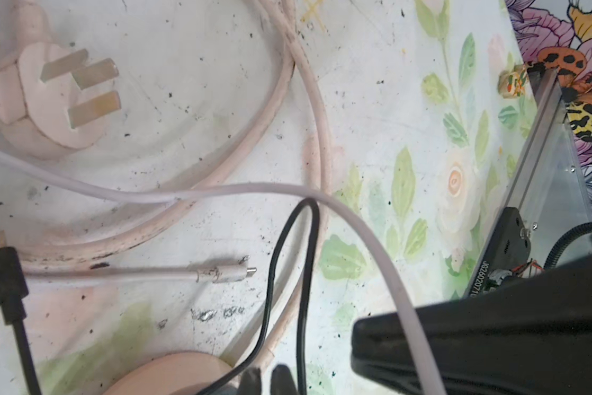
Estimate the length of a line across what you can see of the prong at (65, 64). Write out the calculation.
Physical size ≈ 1.7 cm
Opposite edges: (40, 74), (88, 55)
Apparent size = sqrt((88 - 40)^2 + (74 - 55)^2) = 52 px
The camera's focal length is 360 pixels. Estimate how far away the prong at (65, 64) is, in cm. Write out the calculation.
Depth = focal length * physical size / apparent size = 360 * 1.7 / 52 = 11.8 cm
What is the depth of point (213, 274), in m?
0.180
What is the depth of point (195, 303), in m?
0.181
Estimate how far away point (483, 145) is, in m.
0.361
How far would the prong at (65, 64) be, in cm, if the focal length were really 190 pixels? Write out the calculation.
Depth = focal length * physical size / apparent size = 190 * 1.7 / 52 = 6.2 cm
